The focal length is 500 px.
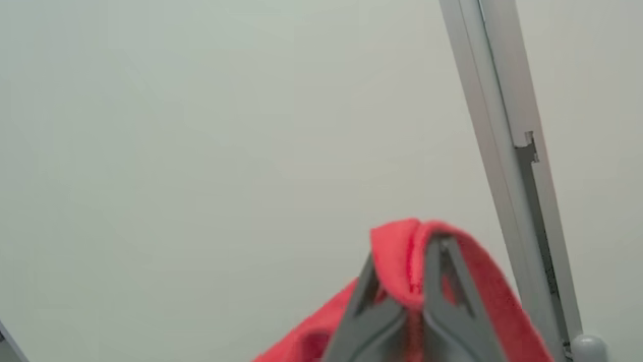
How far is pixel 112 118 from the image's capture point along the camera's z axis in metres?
0.72

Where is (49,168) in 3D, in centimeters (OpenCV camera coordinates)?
(-39.1, -1.6, 81.1)

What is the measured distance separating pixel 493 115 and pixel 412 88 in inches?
3.55

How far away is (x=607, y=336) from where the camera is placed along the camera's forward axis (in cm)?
53.0

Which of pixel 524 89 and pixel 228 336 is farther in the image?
pixel 228 336

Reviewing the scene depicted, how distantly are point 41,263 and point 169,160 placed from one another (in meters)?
0.38

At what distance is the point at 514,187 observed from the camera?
1.710ft

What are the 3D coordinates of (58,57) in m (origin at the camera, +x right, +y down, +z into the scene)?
(-0.331, -0.157, 0.718)

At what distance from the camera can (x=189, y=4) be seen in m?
0.60

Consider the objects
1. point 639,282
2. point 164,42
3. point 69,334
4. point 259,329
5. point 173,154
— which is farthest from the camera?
point 69,334

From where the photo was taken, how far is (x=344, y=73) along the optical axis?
55.3 centimetres

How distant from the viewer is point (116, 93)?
0.70 m

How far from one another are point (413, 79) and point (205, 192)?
1.083ft

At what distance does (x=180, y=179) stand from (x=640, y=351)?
62.4 cm

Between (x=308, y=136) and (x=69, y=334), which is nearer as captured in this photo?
(x=308, y=136)

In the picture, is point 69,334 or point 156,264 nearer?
point 156,264

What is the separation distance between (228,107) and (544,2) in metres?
0.38

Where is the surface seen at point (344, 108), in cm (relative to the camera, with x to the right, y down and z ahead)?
(2.6, -8.1, 56.8)

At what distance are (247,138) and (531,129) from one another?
337 mm

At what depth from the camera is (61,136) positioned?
2.539ft

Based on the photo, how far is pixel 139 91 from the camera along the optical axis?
2.237 ft

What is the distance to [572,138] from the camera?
0.47 meters

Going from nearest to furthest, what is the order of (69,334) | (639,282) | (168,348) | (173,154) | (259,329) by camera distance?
1. (639,282)
2. (173,154)
3. (259,329)
4. (168,348)
5. (69,334)
